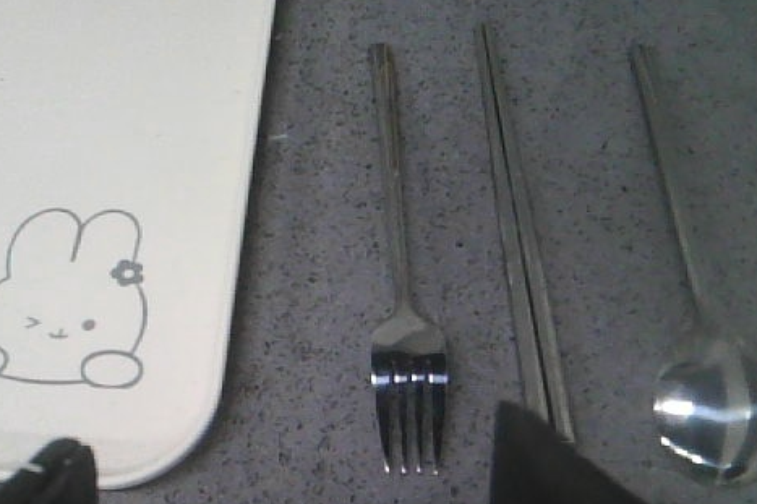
Turning the image 90 degrees counterclockwise, in which half would the spoon handle @ <642, 55> land, top or bottom? Answer: Top
Starting at the middle of the photo, does the path to the spoon handle @ <642, 55> head away from or towards the right border? Answer: Towards
If this photo were flipped upside down, would the fork @ <409, 345> appear above the spoon handle @ <642, 55>? Answer: Yes
